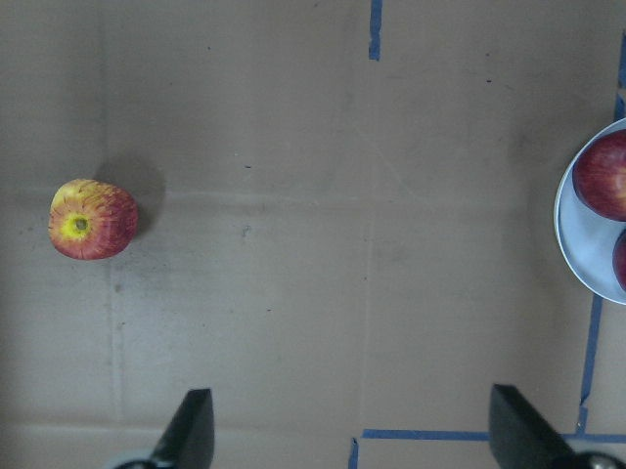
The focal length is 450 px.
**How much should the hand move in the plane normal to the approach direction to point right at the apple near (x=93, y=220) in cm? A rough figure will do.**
The move is 20 centimetres to the left and 5 centimetres up.

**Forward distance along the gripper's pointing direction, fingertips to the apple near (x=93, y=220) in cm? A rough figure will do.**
Close to 22 centimetres.

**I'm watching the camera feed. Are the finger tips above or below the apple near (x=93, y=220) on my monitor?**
The finger tips appear below the apple near (x=93, y=220) in the 2D image.

